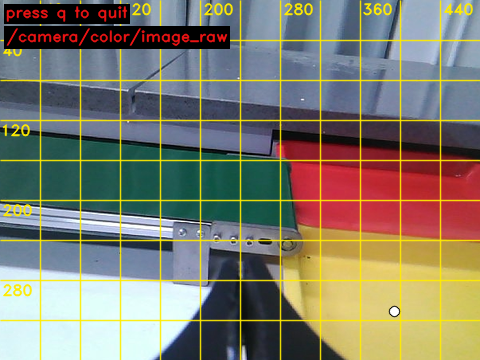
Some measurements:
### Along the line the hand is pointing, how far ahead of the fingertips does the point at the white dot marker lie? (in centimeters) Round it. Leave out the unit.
19

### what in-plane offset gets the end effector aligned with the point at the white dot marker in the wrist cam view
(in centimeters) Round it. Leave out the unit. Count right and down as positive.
[13, 16]

